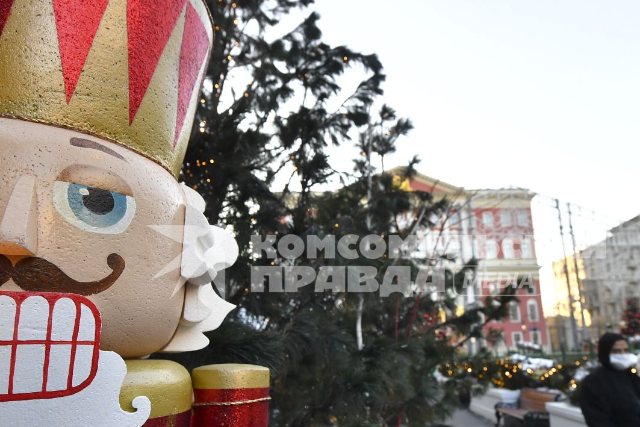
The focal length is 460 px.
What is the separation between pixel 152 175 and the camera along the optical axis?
43.3 inches

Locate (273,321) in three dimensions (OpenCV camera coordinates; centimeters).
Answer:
(-22, 55, 230)

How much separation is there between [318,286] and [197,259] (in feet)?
4.34

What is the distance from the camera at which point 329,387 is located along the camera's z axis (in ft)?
7.23

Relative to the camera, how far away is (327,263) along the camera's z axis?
2608 mm

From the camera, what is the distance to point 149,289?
40.8 inches

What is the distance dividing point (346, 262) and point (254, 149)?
1.01 meters

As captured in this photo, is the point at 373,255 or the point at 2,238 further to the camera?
the point at 373,255

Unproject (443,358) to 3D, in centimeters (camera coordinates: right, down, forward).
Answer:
(108, 127, 380)

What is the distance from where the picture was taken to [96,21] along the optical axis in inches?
45.3

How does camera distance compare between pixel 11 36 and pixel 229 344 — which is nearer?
pixel 11 36

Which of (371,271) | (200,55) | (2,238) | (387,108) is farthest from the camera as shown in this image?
(387,108)

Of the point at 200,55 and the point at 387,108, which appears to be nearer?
the point at 200,55

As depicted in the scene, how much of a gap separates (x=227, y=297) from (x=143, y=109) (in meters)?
1.16

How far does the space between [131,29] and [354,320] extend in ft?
8.76

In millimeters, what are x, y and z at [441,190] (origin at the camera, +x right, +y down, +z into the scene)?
(1847, -310, 6787)

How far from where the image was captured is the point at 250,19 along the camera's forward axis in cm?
256

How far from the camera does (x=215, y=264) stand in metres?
1.17

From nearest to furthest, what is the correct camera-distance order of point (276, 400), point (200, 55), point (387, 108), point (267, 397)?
point (267, 397), point (200, 55), point (276, 400), point (387, 108)

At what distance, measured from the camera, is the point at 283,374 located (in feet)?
6.40

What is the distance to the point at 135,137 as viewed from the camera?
3.82 feet

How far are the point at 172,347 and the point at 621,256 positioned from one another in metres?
21.3

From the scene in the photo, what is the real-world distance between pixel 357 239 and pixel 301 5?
1.31 m
